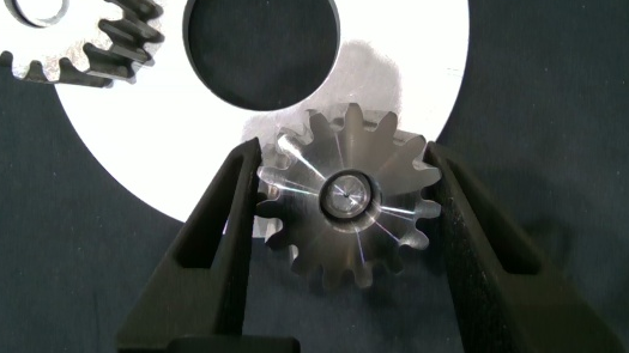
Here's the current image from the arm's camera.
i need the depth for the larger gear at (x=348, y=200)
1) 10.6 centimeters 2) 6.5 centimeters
1
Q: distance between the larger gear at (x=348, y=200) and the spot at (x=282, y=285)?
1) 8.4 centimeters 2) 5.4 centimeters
2
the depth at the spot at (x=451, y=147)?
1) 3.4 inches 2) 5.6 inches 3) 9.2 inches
2
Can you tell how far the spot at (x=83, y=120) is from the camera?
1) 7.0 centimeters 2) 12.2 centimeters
2
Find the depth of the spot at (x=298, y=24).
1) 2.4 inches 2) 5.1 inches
2
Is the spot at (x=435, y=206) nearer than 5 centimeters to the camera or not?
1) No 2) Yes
1
